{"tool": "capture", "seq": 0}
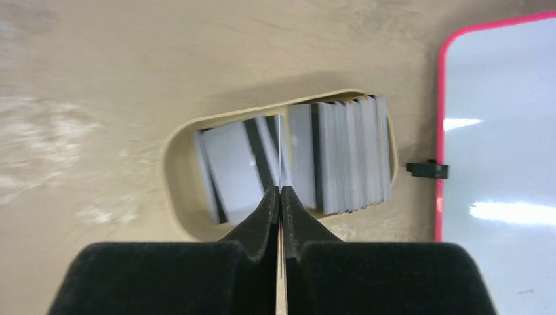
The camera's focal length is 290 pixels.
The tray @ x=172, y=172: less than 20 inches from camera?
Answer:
yes
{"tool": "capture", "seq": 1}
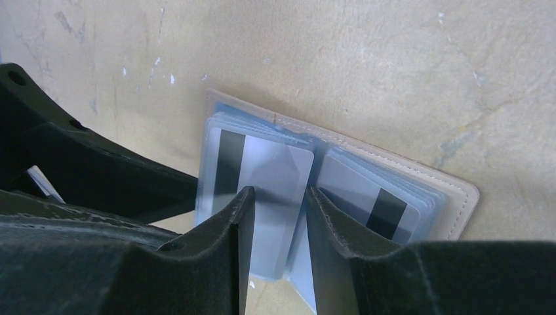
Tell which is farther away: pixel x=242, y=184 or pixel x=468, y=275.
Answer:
pixel x=242, y=184
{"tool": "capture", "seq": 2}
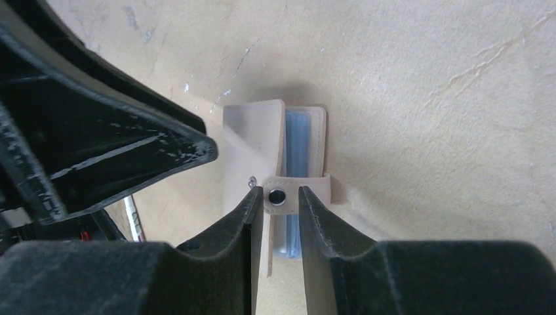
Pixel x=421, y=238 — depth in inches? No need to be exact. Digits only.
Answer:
6
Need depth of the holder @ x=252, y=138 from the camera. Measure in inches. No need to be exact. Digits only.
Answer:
7
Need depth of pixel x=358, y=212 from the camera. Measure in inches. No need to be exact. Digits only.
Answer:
7
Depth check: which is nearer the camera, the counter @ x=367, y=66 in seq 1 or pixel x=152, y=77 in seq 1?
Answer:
counter @ x=367, y=66 in seq 1
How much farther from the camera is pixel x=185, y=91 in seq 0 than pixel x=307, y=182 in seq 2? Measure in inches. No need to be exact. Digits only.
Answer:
3
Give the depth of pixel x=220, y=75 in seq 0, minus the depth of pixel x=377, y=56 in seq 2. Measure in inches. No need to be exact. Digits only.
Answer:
4
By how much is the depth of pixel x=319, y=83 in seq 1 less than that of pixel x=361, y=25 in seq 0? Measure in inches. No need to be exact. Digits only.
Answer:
5
